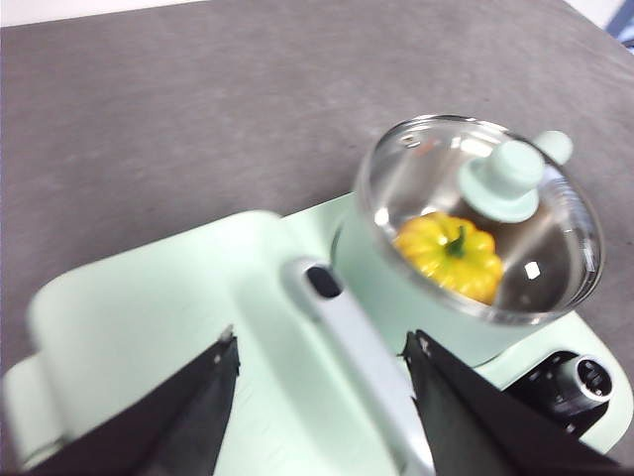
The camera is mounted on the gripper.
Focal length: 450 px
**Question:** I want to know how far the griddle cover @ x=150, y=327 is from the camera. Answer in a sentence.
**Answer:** In camera coordinates, the griddle cover @ x=150, y=327 has a depth of 10.1 inches.

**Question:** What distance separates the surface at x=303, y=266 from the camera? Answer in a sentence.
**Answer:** The surface at x=303, y=266 sits 10.0 inches from the camera.

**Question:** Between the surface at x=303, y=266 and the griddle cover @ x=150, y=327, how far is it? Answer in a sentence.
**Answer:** Measured point to point, the griddle cover @ x=150, y=327 and the surface at x=303, y=266 are 3.7 inches apart.

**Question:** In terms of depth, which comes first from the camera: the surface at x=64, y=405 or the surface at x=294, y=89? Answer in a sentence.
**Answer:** Of the surface at x=64, y=405 and the surface at x=294, y=89, nearest the camera position is the surface at x=64, y=405.

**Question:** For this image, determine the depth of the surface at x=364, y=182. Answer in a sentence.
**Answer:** Looking through the camera, the surface at x=364, y=182 is about 10.8 inches away.

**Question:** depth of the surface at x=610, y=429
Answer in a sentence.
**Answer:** The depth at the surface at x=610, y=429 is 12.3 inches.

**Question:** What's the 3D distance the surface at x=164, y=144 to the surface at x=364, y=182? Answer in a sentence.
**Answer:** The estimated distance from the surface at x=364, y=182 to the surface at x=164, y=144 is 10.0 inches.

